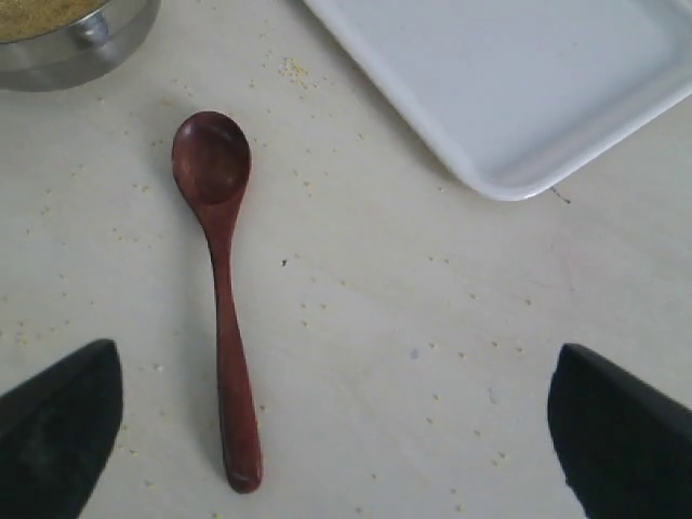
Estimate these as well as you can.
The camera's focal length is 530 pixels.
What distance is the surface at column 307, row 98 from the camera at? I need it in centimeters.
~30.6cm
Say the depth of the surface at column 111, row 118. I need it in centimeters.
~29.6cm
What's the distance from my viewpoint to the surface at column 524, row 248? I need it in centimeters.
~27.4cm
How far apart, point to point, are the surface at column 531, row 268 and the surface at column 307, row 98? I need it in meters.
~0.154m
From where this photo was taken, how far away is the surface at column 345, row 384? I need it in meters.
~0.244m
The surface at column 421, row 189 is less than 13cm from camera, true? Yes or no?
No
